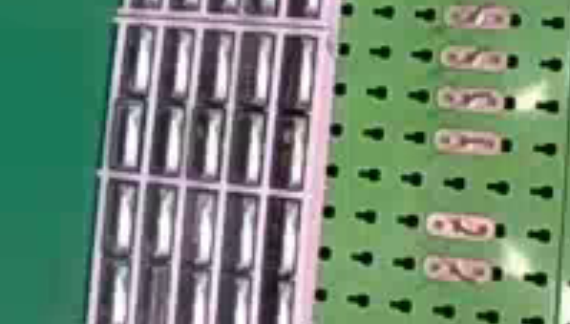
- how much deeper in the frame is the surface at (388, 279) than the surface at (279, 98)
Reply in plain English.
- by 13.8 cm
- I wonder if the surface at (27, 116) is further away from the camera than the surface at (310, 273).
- no
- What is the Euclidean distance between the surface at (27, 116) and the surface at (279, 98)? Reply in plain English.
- Straight line: 23.1 cm.
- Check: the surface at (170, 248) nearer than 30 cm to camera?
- no
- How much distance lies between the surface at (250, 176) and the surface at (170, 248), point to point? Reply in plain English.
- roughly 11.0 cm
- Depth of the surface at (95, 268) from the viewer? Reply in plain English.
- Roughly 64.2 cm from the viewpoint.
